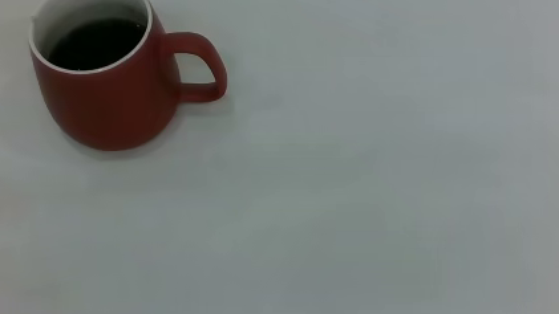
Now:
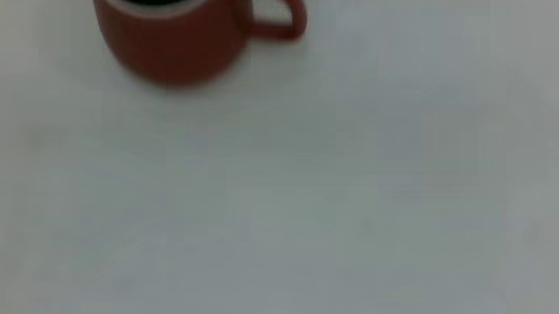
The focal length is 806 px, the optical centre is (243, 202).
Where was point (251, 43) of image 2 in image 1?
[181, 108]
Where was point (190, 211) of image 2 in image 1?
[139, 254]
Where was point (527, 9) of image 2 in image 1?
[419, 56]
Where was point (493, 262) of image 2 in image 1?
[418, 266]
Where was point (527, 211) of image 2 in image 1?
[442, 219]
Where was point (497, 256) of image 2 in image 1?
[420, 260]
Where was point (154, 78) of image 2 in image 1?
[97, 144]
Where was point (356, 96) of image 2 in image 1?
[279, 141]
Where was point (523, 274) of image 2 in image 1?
[446, 273]
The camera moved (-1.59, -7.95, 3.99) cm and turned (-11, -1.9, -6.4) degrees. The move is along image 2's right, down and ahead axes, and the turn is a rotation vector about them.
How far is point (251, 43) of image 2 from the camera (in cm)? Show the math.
Match in image 1: (181, 108)
Lens distortion: small
With the camera's turn undone = (181, 108) rotated by (11, 1.9, 6.4) degrees = (226, -59)
Disparity in y = -59 − 43 = -102 px
Pixels from centre = -59 − 202 = -261 px
Depth = (focal length × move down − pixels from centre × move ahead) ÷ disparity = (806 × (-7.95) − (-261) × 3.99) ÷ (-102) = (-6407.7 − (-1041.39)) ÷ (-102) = -5366.31 ÷ (-102) = 52.6 cm
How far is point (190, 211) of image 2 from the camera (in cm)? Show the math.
Match in image 1: (139, 254)
Lens distortion: small
With the camera's turn undone = (139, 254) rotated by (11, 1.9, 6.4) degrees = (169, 89)
Disparity in y = 89 − 211 = -122 px
Pixels from centre = 89 − 202 = -113 px
Depth = (focal length × move down − pixels from centre × move ahead) ÷ disparity = (806 × (-7.95) − (-113) × 3.99) ÷ (-122) = (-6407.7 − (-450.87)) ÷ (-122) = -5956.83 ÷ (-122) = 48.8 cm
